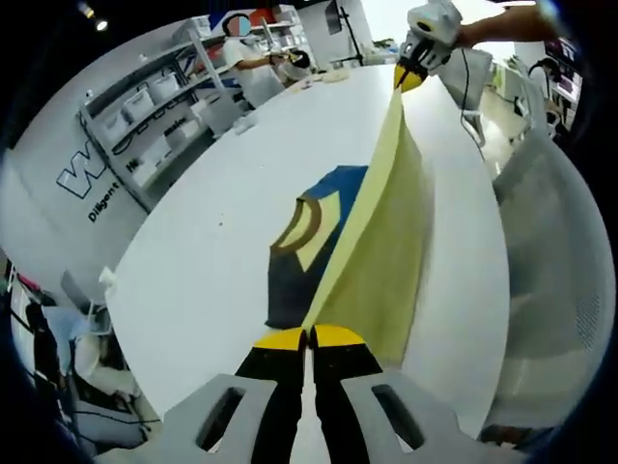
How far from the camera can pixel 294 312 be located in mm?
265

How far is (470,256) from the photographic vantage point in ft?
0.777

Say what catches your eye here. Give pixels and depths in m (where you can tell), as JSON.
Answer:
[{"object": "wide white desk", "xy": [193, 279], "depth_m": 0.380}, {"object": "white mesh chair", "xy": [551, 289]}, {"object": "yellow garment", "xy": [380, 250]}]

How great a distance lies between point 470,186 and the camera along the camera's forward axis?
0.308 meters

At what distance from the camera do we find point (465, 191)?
305mm

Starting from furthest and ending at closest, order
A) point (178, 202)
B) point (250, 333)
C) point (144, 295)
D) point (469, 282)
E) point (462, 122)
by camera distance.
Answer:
1. point (178, 202)
2. point (462, 122)
3. point (144, 295)
4. point (250, 333)
5. point (469, 282)

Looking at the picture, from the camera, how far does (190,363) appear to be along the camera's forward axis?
0.259 m

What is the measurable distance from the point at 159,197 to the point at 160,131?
2.827 ft

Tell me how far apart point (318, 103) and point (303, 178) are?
1.962 feet

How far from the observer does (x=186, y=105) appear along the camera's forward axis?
6.777 feet

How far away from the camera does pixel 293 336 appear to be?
3.72 inches

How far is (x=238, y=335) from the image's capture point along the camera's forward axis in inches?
10.88

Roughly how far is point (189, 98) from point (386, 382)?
3.303m

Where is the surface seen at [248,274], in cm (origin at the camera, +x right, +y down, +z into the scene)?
(-11.4, 7.6, 34.6)

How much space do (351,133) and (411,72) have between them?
1.075 ft

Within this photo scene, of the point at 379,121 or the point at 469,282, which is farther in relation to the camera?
the point at 379,121

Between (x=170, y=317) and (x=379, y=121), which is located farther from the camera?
(x=379, y=121)

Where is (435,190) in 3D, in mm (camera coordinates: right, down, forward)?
(228, -75, 330)
